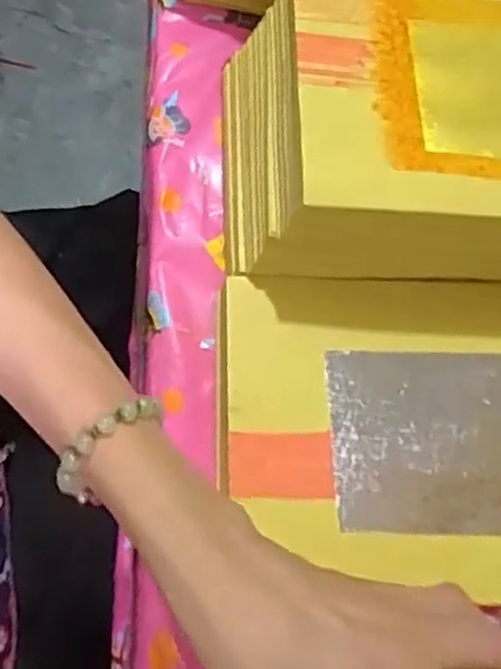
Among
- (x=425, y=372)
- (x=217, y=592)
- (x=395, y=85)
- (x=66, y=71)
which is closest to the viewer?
(x=217, y=592)

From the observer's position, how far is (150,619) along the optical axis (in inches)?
16.14

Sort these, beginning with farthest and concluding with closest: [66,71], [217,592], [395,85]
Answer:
[66,71] > [395,85] > [217,592]

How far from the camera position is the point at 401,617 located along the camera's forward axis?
329 millimetres

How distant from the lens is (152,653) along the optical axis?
406mm

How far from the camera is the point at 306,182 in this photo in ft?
1.136

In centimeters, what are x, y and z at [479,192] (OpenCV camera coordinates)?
(11.4, -7.3, 35.4)

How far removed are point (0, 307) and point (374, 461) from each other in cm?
21.4

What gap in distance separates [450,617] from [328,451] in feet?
0.297

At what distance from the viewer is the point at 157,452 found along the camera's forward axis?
0.309 m

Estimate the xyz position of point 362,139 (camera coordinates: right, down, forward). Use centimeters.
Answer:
(5.9, -10.3, 35.7)

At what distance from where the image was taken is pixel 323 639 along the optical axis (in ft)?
0.984

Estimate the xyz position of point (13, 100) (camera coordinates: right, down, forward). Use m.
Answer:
(-0.467, -0.455, 1.264)

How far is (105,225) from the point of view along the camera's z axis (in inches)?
31.06

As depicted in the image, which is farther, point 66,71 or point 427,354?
point 66,71

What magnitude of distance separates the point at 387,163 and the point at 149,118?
0.626ft

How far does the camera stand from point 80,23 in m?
1.285

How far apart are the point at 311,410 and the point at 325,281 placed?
0.235 ft

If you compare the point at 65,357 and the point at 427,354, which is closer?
the point at 65,357

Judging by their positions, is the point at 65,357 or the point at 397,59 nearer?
the point at 65,357

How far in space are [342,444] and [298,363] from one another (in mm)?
46

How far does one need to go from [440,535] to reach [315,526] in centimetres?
6.4

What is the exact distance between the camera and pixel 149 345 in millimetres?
441
